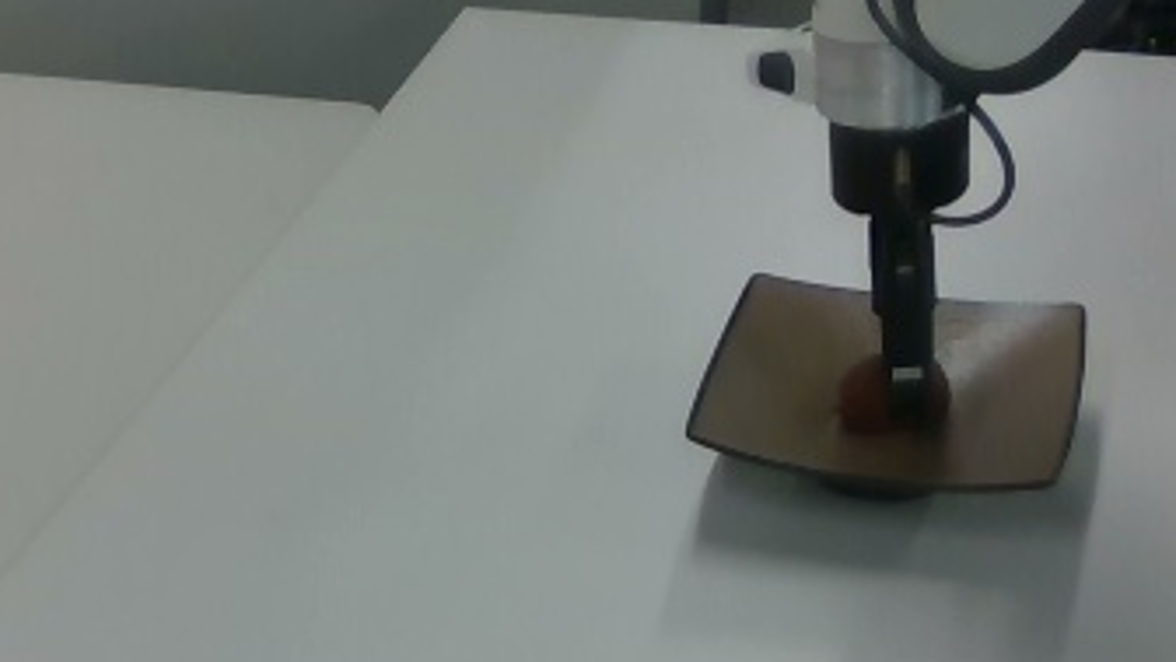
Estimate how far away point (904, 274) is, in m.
1.158
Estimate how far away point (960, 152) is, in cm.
116.1
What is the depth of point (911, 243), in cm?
118.0
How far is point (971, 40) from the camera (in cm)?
99.4
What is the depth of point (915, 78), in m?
1.120
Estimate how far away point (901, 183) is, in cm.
116.0
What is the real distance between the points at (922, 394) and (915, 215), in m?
0.106
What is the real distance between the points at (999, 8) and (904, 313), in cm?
22.2
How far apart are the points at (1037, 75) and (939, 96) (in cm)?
12.4
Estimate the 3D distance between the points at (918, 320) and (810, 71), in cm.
14.8
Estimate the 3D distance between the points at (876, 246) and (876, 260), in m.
0.008
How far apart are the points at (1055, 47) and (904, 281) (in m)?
0.192
